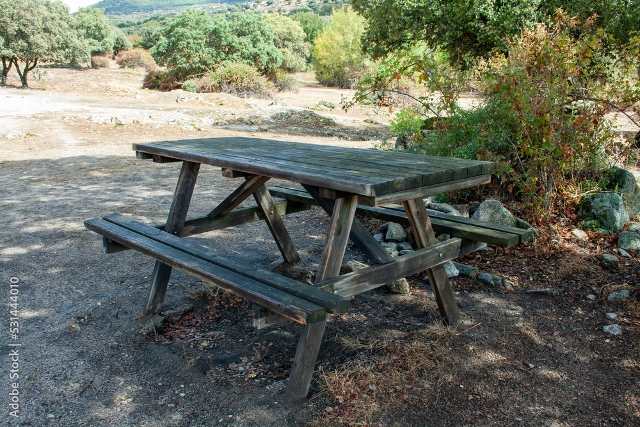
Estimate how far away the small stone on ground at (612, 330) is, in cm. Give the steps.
Opposite edges: (602, 330), (621, 329)
Actual span ≈ 11.4 cm
Span in the image = √((621 - 602)² + (330 - 329)²) = 19 px
Focal length ≈ 470 px
Depth = focal length × actual span / span in the image = 470 × 11.4 / 19 = 282.0 cm
